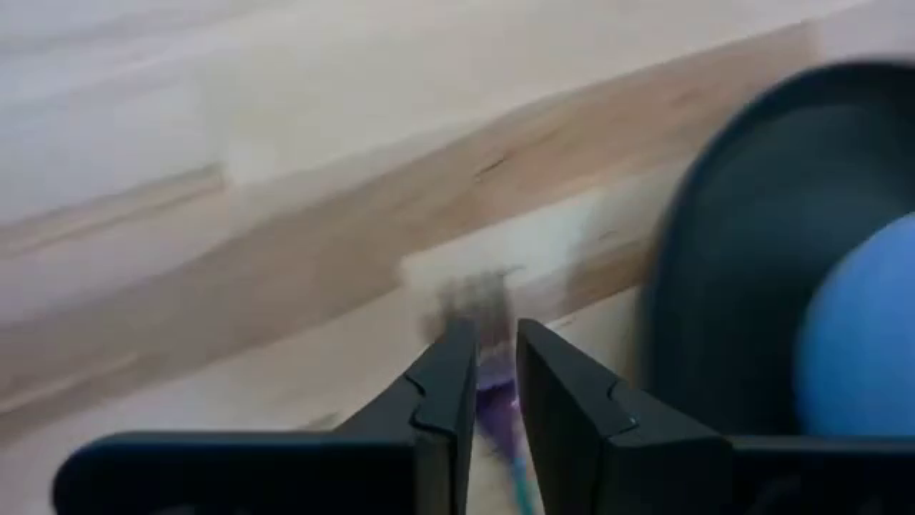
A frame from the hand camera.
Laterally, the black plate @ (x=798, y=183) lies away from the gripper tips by 6 in right.
